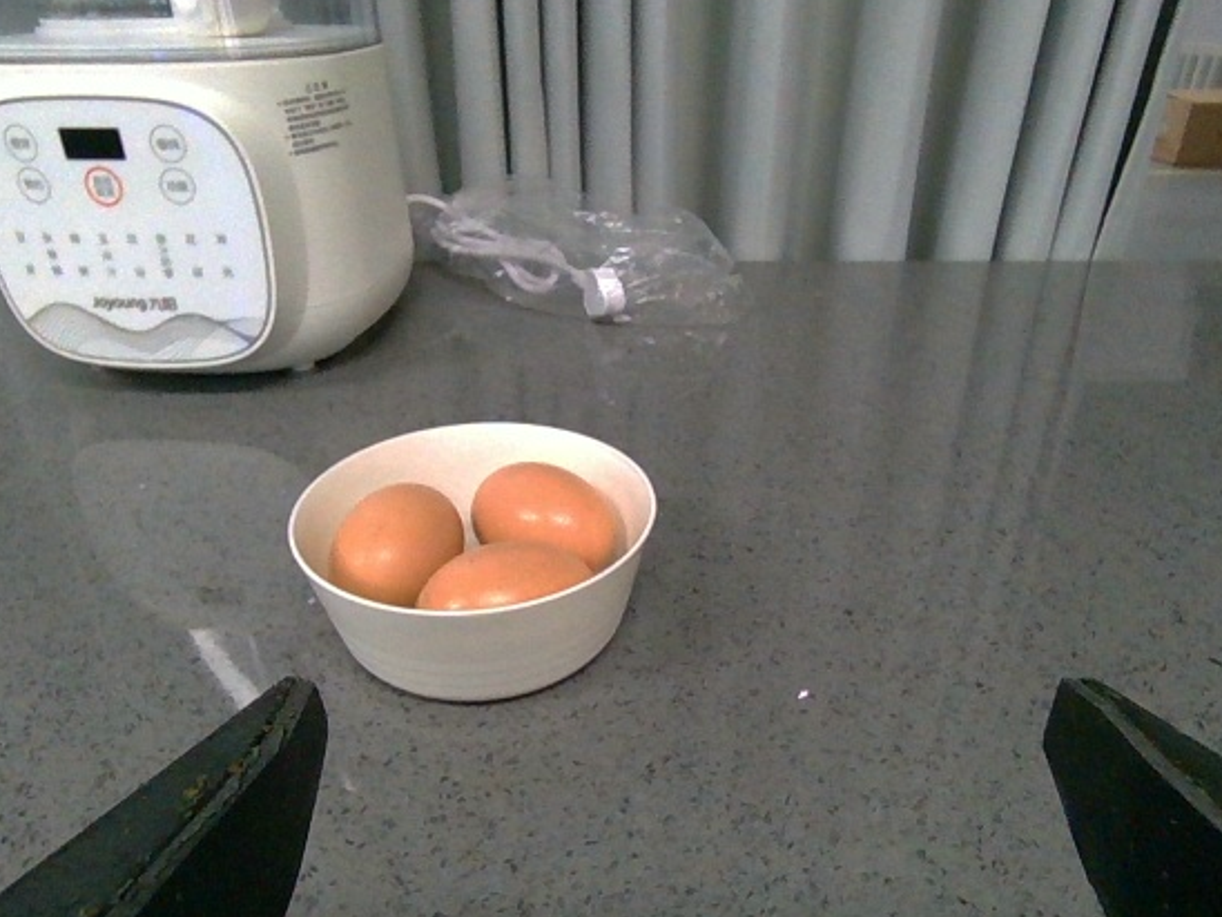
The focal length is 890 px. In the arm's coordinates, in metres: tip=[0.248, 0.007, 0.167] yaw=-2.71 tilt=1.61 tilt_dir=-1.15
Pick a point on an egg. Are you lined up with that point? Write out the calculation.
Egg: pixel (395, 543)
Spot straight below the gripper: below the picture
Error right in the picture ≈ -0.074 m
Error up in the picture ≈ 0.167 m
Picture right, in the arm's axes = (cos(yaw), sin(yaw)) = (cos(-2.71), sin(-2.71)) = (-0.908, -0.418)
Picture up, in the arm's axes = (-sin(yaw), cos(yaw)) = (0.418, -0.908)
Move = error right × picture right + error up × picture up = -0.074 × (-0.908, -0.418) + 0.167 × (0.418, -0.908) = (0.137, -0.121) m
Target = tip + move = (0.248, 0.007) + (0.137, -0.121) = (0.385, -0.114) m
Length of the move = √(0.137² + (-0.121)²) = 0.183 m
Lined up (within 0.02 m)? 0.183 ≥ 0.02, so no
